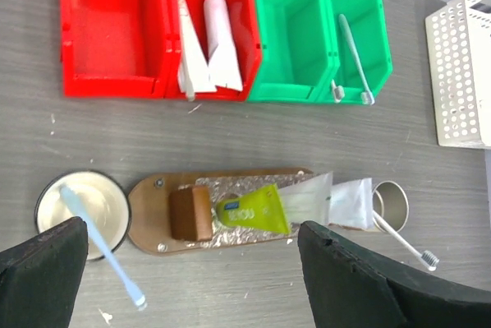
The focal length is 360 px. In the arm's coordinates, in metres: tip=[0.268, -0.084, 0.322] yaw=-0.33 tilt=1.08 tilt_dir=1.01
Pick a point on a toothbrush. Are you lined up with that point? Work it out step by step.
Toothbrush: pixel (71, 199)
Spot straight below the gripper: (108, 231)
Error right in the picture ~ -0.036 m
Error up in the picture ~ 0.030 m
Picture right, in the arm's axes = (cos(yaw), sin(yaw)) = (cos(-0.33), sin(-0.33)) = (0.946, -0.324)
Picture up, in the arm's axes = (-sin(yaw), cos(yaw)) = (0.324, 0.946)
Move = error right * picture right + error up * picture up = -0.036 * (0.946, -0.324) + 0.030 * (0.324, 0.946) = (-0.024, 0.040) m
New position = tip + move = (0.268, -0.084) + (-0.024, 0.040) = (0.244, -0.044) m
Distance to move = sqrt((-0.024)**2 + 0.040**2) = 0.047 m
Lined up (within 0.02 m)? 0.047 >= 0.02, so no
